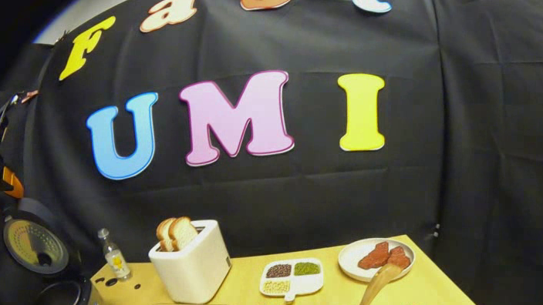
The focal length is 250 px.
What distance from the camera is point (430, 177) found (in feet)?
2.595

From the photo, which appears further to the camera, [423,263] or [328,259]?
[328,259]

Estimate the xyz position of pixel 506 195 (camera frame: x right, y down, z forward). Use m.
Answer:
(0.725, 0.110, 0.504)

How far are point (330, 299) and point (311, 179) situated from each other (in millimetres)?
441

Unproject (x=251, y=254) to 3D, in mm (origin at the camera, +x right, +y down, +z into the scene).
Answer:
(-83, 388, 785)

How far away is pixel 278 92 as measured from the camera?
0.779 meters

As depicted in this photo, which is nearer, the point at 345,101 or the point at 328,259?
the point at 328,259

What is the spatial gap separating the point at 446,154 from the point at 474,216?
0.986ft

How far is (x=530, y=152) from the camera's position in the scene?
1.411ft

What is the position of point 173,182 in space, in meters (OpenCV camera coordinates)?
(-0.335, 0.096, 0.783)

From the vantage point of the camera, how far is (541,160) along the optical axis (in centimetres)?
38.6

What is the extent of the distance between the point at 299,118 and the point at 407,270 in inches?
23.01

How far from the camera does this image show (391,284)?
411mm

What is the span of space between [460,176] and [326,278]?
65.8cm

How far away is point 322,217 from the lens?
30.80 inches

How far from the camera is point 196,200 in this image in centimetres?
78.5

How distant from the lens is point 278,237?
783 millimetres

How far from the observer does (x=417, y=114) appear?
2.588 feet

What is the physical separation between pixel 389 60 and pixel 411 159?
1.427 ft

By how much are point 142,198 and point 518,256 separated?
50.65 inches

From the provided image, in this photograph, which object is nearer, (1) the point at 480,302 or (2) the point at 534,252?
(2) the point at 534,252
